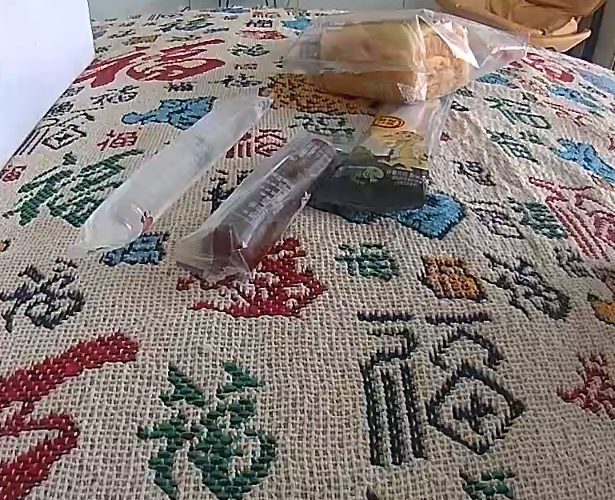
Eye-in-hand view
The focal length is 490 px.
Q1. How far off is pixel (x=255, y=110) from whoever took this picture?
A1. around 262 mm

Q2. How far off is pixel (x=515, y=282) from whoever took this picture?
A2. around 178 mm

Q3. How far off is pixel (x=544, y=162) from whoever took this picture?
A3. around 272 mm

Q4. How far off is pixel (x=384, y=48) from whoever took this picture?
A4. around 255 mm

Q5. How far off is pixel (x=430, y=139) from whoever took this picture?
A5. around 247 mm

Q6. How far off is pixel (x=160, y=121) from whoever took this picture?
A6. around 270 mm

